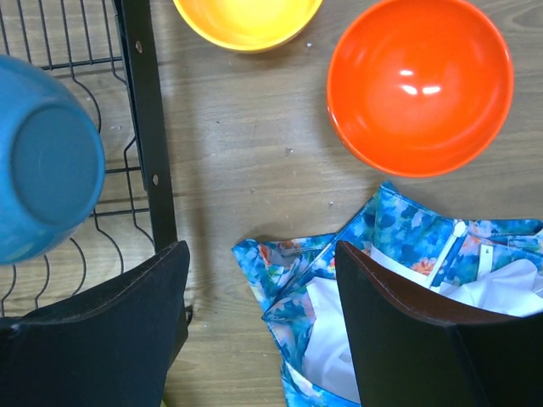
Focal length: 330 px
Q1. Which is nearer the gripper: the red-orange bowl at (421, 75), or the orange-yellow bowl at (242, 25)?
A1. the red-orange bowl

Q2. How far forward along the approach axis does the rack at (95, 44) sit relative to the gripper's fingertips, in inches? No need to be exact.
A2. around 8 inches

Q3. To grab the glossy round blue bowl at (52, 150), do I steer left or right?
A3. left

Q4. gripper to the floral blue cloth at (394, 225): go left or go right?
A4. right

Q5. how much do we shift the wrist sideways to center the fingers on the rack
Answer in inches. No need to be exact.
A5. left by 6 inches

